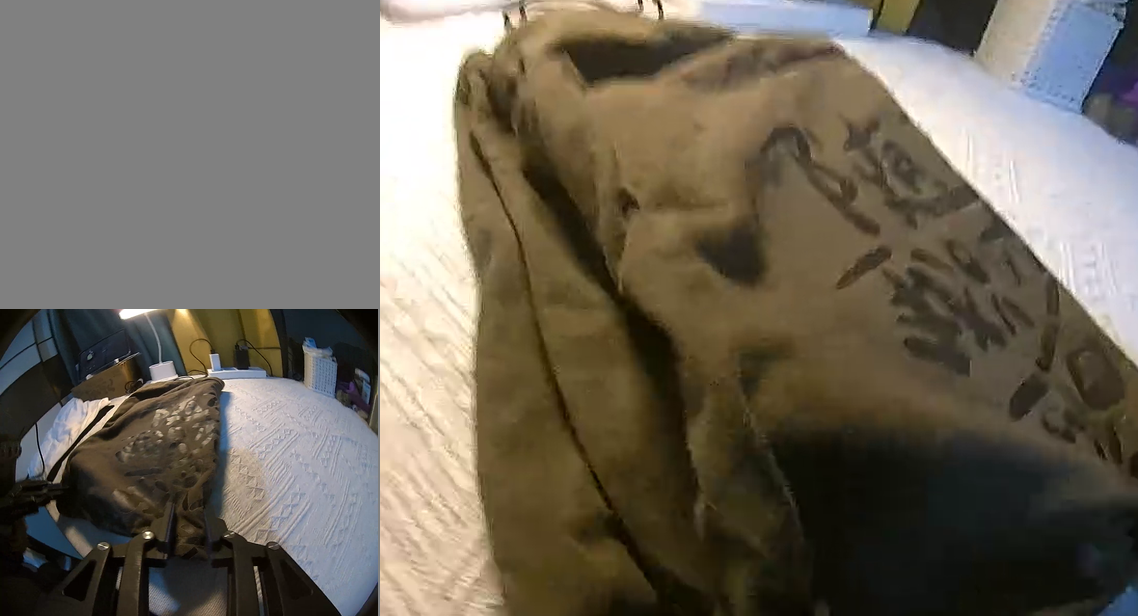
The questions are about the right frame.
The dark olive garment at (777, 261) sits 18.0 centimetres from the camera.
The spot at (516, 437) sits 14.0 centimetres from the camera.
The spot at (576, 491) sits 13.0 centimetres from the camera.
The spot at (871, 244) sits 20.8 centimetres from the camera.
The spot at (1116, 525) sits 14.6 centimetres from the camera.
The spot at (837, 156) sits 24.7 centimetres from the camera.
